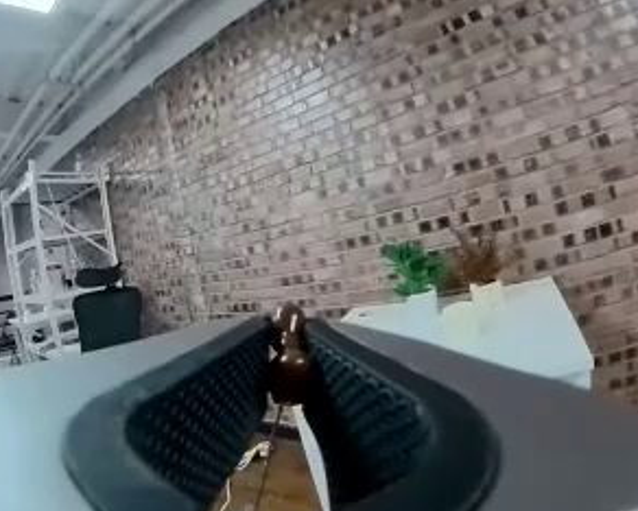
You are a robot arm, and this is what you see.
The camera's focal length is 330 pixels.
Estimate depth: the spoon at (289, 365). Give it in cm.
approx. 10.5cm
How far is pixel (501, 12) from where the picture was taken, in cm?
approx. 93.6cm
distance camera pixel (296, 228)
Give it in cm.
approx. 155.9cm
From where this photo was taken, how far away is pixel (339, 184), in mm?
approx. 1408mm
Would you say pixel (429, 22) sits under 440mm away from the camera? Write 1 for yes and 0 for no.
0
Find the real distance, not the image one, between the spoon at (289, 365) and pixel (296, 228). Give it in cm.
approx. 146.6cm
